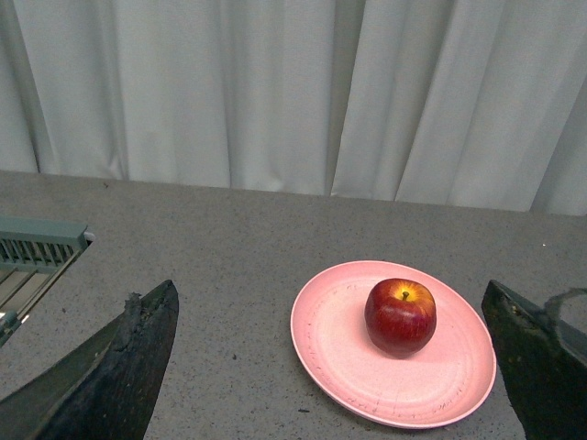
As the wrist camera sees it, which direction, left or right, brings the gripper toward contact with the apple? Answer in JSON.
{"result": "right"}
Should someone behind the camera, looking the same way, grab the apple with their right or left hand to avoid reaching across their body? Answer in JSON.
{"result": "right"}
